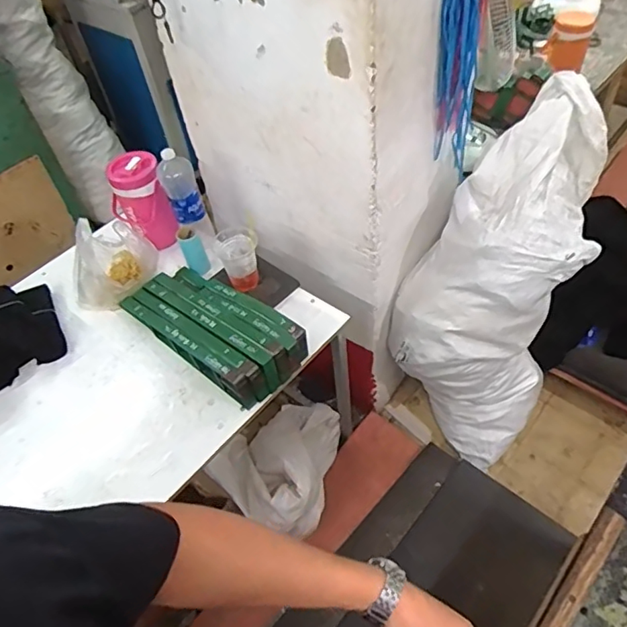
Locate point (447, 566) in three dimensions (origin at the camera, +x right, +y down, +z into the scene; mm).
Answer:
(383, 726, 1507)

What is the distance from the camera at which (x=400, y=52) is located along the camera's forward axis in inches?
39.73

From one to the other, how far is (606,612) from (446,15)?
1.051m

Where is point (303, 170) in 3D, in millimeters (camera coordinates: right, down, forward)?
(-24, -353, 1302)

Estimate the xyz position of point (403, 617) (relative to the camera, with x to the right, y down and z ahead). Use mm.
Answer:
(88, 296, 512)

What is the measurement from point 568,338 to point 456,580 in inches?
33.19

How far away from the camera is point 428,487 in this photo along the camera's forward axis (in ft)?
5.264

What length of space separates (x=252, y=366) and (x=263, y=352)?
0.038 meters

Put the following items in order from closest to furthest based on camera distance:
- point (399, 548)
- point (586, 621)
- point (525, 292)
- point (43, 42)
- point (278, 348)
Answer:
1. point (586, 621)
2. point (278, 348)
3. point (525, 292)
4. point (399, 548)
5. point (43, 42)

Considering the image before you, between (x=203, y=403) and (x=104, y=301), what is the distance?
406mm

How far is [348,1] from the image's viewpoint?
0.910m

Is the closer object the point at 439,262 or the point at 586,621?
the point at 586,621

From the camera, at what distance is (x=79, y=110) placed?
92.67 inches

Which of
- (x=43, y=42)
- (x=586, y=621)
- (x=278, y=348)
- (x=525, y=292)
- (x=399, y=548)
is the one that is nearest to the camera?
(x=586, y=621)

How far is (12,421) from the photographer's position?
1.206 meters

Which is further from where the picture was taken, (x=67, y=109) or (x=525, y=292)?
(x=67, y=109)

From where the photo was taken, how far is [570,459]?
1.753 metres

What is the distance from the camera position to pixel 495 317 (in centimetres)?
134.4

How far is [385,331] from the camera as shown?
1602 millimetres

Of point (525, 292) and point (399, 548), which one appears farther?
point (399, 548)

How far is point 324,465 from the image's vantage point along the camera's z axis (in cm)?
168.7

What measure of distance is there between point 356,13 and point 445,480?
1.295 m

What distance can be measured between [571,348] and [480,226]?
2.443 feet
